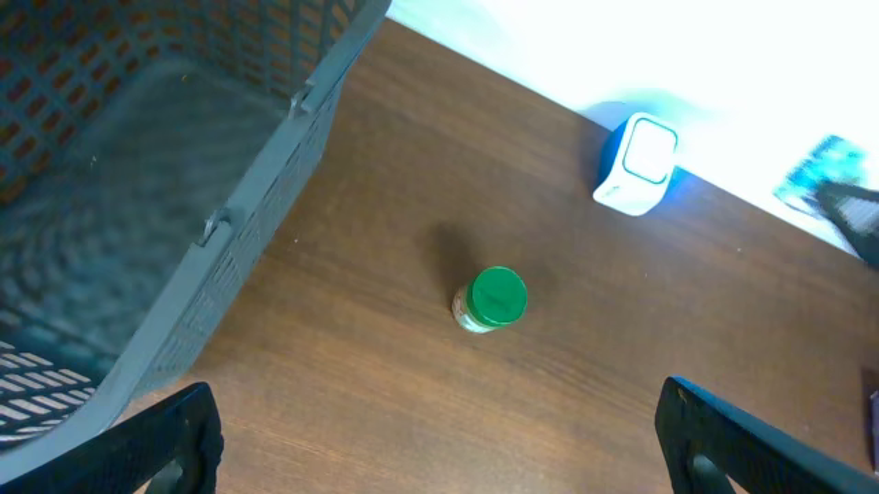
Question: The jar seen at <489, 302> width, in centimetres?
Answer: About 6.2 centimetres across.

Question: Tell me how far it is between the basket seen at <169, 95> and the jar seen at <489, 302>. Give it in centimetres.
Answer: Estimated: 46.5 centimetres.

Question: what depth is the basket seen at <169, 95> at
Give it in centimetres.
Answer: Its depth is about 54.6 centimetres.

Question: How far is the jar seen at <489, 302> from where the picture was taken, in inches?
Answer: 19.3 inches.

